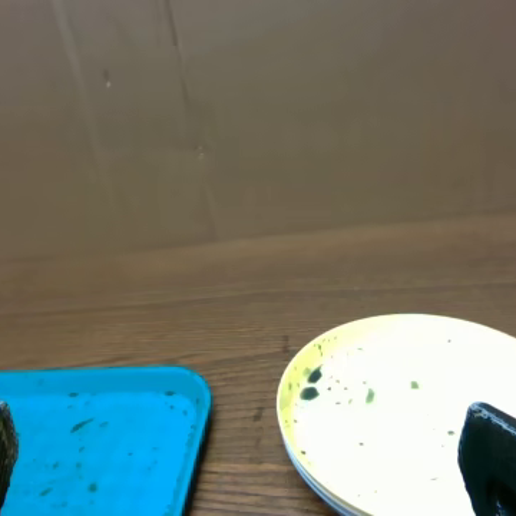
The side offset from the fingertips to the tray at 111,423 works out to 9.8 cm left.
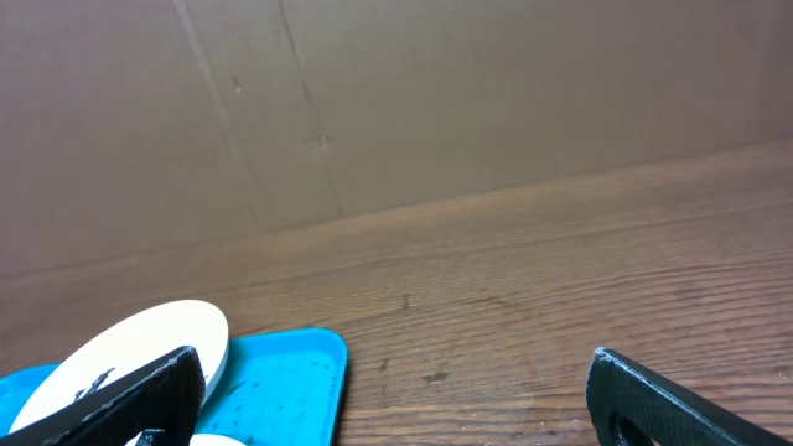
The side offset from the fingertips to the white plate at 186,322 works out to 21.8 cm left.
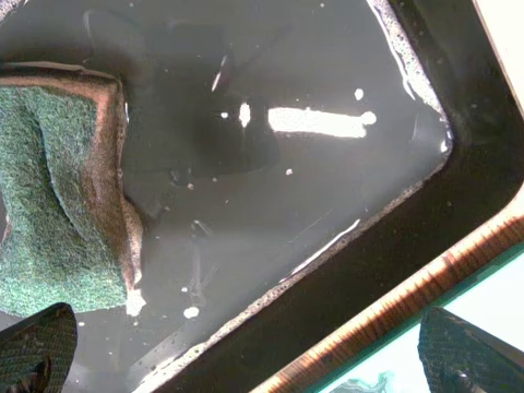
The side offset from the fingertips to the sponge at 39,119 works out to 7.2 cm left.
